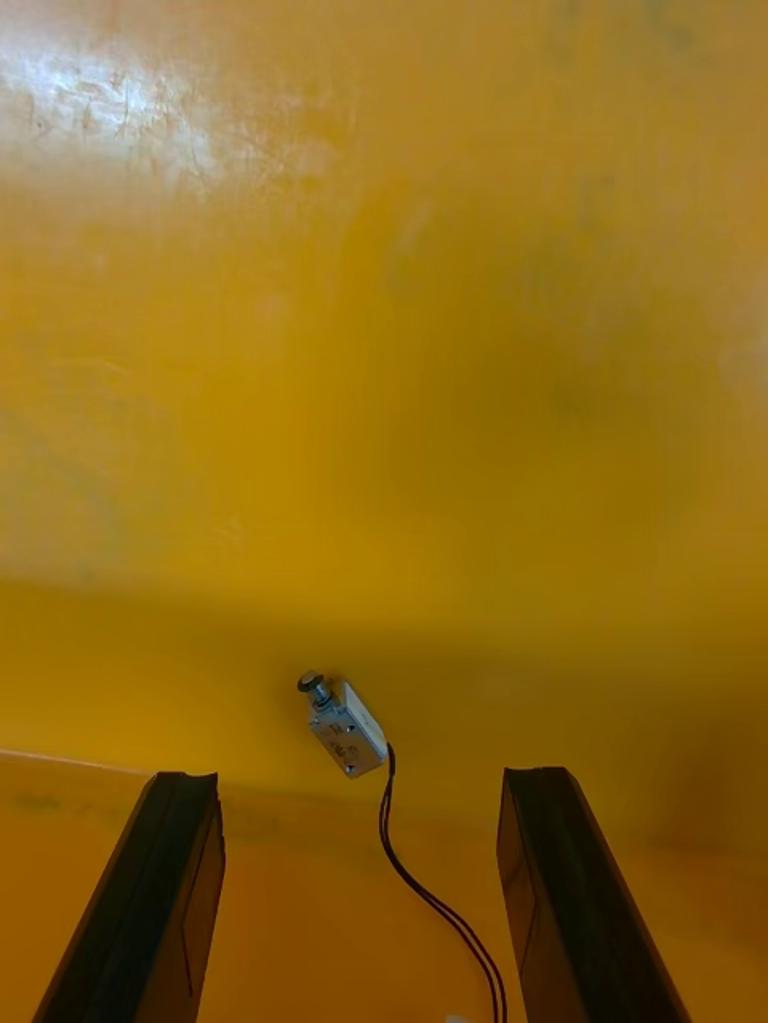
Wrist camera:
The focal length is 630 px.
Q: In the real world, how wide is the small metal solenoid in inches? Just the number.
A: 0.5
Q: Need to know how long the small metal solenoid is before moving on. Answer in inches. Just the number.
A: 1.1
